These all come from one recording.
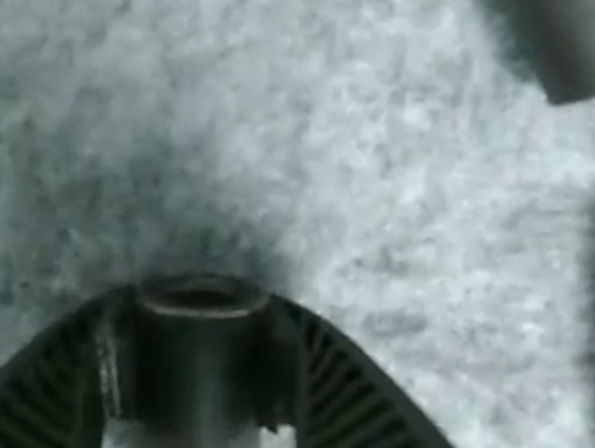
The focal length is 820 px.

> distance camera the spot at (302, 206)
~0.115 metres.
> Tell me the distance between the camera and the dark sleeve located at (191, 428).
~0.106 metres.
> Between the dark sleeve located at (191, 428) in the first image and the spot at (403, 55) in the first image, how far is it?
~0.057 metres.
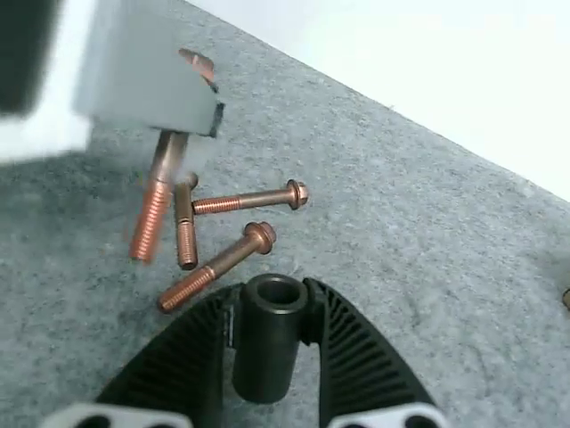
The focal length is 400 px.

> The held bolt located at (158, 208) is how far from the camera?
~0.140 metres.
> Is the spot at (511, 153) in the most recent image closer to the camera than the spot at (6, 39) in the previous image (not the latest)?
No.
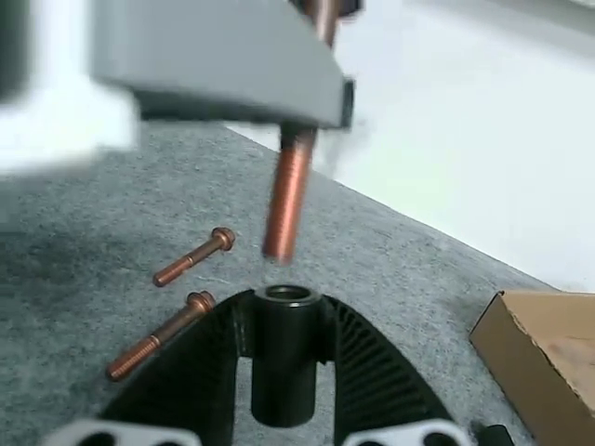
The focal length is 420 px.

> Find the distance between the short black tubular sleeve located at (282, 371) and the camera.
~0.114 metres.
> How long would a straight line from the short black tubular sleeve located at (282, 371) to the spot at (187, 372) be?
~0.032 metres.
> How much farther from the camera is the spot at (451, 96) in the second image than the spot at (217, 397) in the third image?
0.315 metres.
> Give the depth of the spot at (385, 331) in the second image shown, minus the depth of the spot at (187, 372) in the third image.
0.126 metres.
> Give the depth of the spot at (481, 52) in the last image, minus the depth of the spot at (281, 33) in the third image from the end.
0.274 metres.
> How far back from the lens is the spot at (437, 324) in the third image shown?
~0.336 metres.
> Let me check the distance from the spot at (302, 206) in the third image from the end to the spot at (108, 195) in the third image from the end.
~0.027 metres.
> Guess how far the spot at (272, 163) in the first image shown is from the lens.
~0.114 metres.
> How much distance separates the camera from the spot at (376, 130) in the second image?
~0.391 metres.
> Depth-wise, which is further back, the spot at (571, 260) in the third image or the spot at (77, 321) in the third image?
The spot at (571, 260) in the third image.
